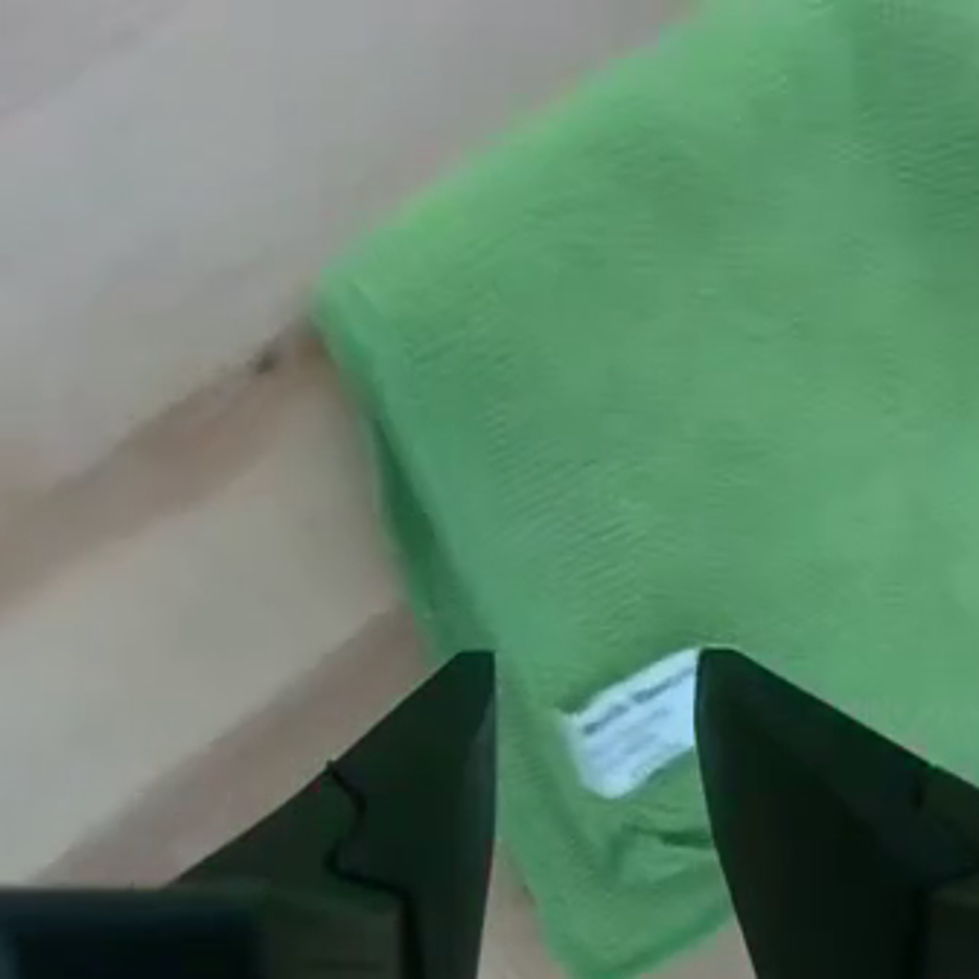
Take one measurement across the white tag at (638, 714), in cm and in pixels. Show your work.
True size ~ 1.7 cm
Endpoints: (620, 683), (667, 761)
Size in the image = sqrt((667 - 620)**2 + (761 - 683)**2) = 91 px
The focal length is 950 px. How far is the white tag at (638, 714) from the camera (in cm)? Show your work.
Distance = focal length * true size / size in the image = 950 * 1.7 / 91 = 17.7 cm
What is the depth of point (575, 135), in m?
0.15
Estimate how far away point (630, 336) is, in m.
0.15
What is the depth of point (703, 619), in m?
0.17
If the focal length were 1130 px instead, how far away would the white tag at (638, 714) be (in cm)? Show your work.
Distance = focal length * true size / size in the image = 1130 * 1.7 / 91 = 21.1 cm
